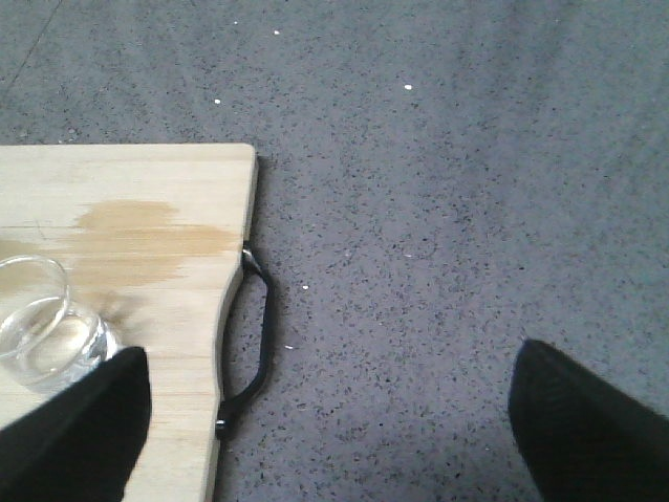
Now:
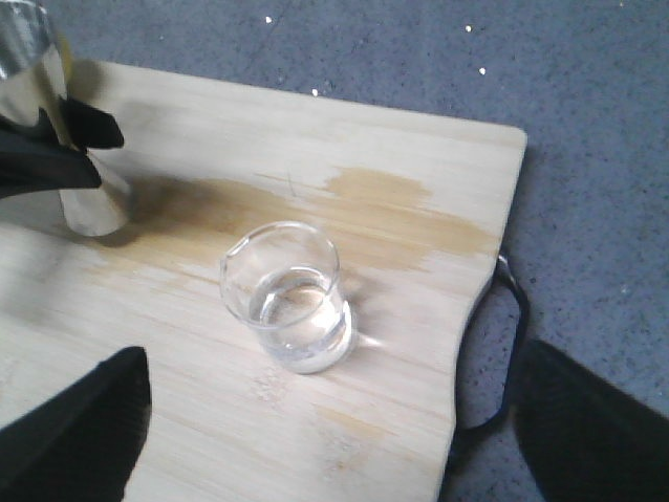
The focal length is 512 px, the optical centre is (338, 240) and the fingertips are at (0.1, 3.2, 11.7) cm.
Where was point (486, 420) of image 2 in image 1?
[248, 386]
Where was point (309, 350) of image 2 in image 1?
[72, 370]
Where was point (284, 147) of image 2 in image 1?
[29, 196]
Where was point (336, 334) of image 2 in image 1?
[96, 351]
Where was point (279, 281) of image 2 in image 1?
[32, 319]
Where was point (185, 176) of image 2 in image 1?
out of view
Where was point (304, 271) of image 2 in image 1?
[50, 303]
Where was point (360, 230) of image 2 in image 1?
[115, 255]
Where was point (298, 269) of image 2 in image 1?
[41, 301]
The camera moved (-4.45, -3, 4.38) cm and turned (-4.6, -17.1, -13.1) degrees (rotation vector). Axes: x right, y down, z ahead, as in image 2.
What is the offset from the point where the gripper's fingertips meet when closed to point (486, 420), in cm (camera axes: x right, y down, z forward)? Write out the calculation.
Match in image 1: (248, 386)
Lens distortion: small
With the camera's turn undone = (248, 386) rotated by (4.6, 17.1, 13.1) degrees = (376, 335)
Disparity in x = 376 - 486 = -110 px
Pixels from centre = 376 - 338 = 38 px
Depth = (focal length * move right - pixels from centre * move ahead) / disparity = (512 * (-4.45) - 38 * 4.38) / (-110) = (-2278.4 - 166.44) / (-110) = -2444.84 / (-110) = 22.2 cm
Right of the camera = (x - centre x) * depth / focal length = (486 - 338) * 22.2 / 512 = 6.4 cm
Down from the camera = (y - centre y) * depth / focal length = (420 - 240) * 22.2 / 512 = 7.8 cm
Offset = (right, down, depth) - fingertips = (6.4, 7.8, 22.2) - (0.1, 3.2, 11.7) = (6.3, 4.6, 10.5) cm
Would closing now pinch that exact spot? no
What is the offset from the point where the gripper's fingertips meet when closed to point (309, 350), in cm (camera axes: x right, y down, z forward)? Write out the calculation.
Match in image 1: (72, 370)
Lens distortion: small
With the camera's turn undone = (72, 370) rotated by (4.6, 17.1, 13.1) degrees = (231, 276)
Disparity in x = 231 - 309 = -78 px
Pixels from centre = 231 - 338 = -107 px
Depth = (focal length * move right - pixels from centre * move ahead) / disparity = (512 * (-4.45) - (-107) * 4.38) / (-78) = (-2278.4 - (-468.66)) / (-78) = -1809.74 / (-78) = 23.2 cm
Right of the camera = (x - centre x) * depth / focal length = (309 - 338) * 23.2 / 512 = -1.3 cm
Down from the camera = (y - centre y) * depth / focal length = (350 - 240) * 23.2 / 512 = 5.0 cm
Offset = (right, down, depth) - fingertips = (-1.3, 5.0, 23.2) - (0.1, 3.2, 11.7) = (-1.4, 1.8, 11.5) cm
Would closing now pinch that exact spot? no
